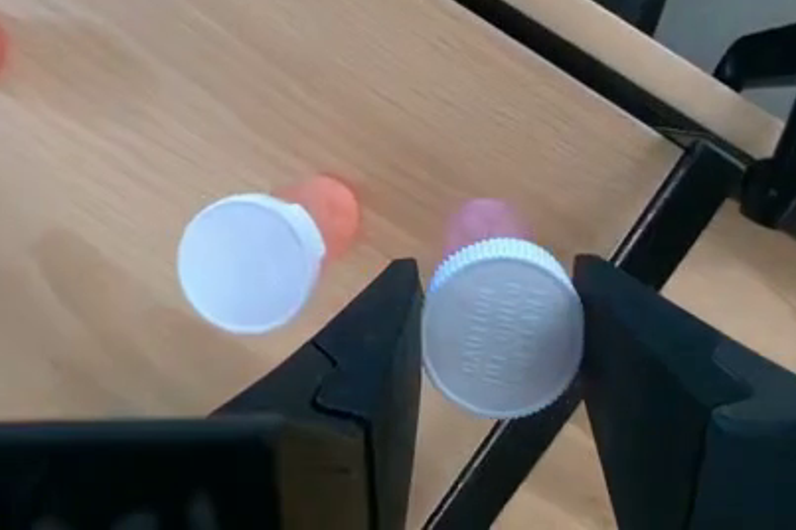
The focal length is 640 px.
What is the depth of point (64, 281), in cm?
19.0
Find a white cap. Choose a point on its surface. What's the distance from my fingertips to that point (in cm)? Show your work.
Where the fingertips would meet: at (501, 284), depth ≈ 10.9 cm
White cap: at (502, 313), depth ≈ 9.7 cm
Ahead = object depth − fingertip depth = 9.7 − 10.9 = -1.2 cm
Right of the fingertips ≈ -0.1 cm
Down from the fingertips ≈ 0.2 cm
Total distance = √(ahead² + right² + down²) = √((-1.2)² + (-0.1)² + 0.2²) = 1.2 cm
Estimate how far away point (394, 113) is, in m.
0.181
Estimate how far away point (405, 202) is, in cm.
18.1
